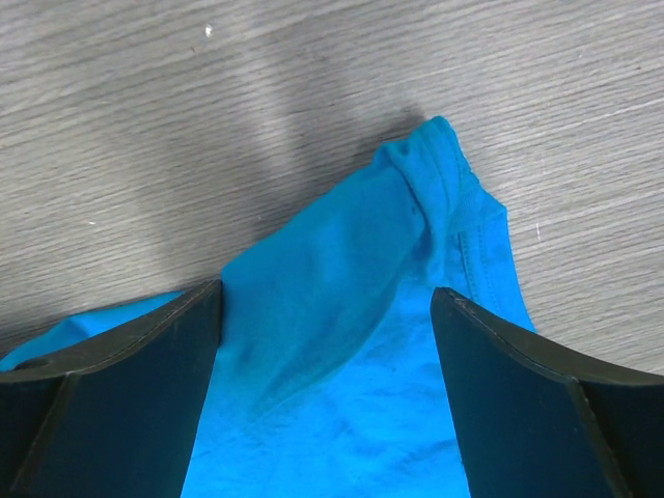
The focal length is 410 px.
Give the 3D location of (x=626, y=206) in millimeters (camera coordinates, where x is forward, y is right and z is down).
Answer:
(181, 132, -19)

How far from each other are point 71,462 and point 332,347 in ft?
0.326

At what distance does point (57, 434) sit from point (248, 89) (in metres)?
0.131

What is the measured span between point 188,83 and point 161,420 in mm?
120

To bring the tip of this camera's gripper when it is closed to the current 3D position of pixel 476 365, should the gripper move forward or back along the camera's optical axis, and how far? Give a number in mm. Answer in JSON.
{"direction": "back", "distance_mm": 44}

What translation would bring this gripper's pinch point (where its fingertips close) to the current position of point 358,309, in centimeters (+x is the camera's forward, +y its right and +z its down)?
(0.4, 1.2, 0.5)

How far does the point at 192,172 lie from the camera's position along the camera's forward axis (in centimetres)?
16.5

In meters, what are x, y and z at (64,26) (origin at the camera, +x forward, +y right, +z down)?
(0.146, -0.098, -0.081)

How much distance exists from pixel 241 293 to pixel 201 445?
88 mm

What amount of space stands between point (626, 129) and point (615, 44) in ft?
0.113

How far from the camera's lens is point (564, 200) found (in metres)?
0.178

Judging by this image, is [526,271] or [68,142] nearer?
[68,142]

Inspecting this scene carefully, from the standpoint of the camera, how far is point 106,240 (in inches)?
6.76

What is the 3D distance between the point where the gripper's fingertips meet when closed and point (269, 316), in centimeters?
2.4

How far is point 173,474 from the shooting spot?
0.348 feet

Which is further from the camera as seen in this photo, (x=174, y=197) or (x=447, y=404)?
(x=447, y=404)

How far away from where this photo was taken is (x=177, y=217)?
0.560 ft

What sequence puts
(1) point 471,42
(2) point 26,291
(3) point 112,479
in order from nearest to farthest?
(3) point 112,479 → (1) point 471,42 → (2) point 26,291

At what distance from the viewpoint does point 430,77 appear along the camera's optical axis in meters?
0.159

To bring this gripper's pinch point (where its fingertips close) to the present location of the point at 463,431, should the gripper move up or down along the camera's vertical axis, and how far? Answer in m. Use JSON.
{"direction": "down", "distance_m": 0.034}

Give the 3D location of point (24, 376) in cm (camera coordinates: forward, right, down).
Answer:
(6.2, -4.8, 2.0)

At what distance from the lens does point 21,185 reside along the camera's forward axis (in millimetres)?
163

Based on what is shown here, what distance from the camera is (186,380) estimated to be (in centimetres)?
11.4

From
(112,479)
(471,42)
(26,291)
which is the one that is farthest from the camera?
(26,291)

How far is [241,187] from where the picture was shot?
0.552ft
